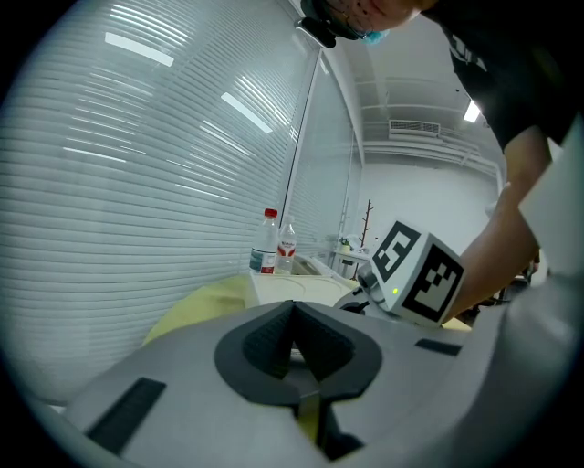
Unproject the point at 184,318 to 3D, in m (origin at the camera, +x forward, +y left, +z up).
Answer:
(0.203, 0.207, -0.165)

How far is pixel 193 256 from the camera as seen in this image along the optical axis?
0.359 metres

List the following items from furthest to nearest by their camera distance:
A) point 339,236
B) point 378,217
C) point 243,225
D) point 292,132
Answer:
point 378,217
point 339,236
point 292,132
point 243,225

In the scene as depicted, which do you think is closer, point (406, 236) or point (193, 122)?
point (406, 236)

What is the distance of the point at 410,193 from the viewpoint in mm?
2199

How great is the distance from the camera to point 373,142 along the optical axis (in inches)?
84.27

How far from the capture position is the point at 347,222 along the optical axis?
1.902 m

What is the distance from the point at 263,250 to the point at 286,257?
10.4 cm

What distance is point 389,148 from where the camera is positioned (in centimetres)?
207.6

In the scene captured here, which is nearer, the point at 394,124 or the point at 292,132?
the point at 292,132

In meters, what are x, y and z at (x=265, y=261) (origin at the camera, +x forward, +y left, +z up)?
(0.331, 0.065, -0.069)

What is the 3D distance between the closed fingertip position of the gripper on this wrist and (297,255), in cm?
48.9

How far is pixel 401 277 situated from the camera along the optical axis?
0.290ft

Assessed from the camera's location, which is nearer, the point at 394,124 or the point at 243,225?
the point at 243,225

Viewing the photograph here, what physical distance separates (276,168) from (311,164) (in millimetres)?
332

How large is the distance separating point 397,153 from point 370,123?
31.47 inches

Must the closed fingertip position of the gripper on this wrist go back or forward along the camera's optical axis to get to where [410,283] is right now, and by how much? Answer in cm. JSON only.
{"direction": "back", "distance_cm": 3.1}

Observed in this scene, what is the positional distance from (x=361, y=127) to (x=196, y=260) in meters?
3.090

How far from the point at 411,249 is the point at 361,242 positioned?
9.283 ft

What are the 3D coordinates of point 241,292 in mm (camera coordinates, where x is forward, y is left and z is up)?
(357, 140, -166)

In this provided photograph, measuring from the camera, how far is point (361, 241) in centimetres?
259.7

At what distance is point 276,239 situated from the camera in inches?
13.99

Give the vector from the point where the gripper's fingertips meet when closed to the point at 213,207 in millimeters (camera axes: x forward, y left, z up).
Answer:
(267, 242, 134)

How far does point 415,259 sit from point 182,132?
48.4 cm

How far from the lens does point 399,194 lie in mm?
2319

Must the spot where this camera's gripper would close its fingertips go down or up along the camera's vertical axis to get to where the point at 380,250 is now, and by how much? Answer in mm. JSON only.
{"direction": "up", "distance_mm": 34}

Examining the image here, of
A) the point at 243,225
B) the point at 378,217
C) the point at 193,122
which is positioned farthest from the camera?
the point at 378,217
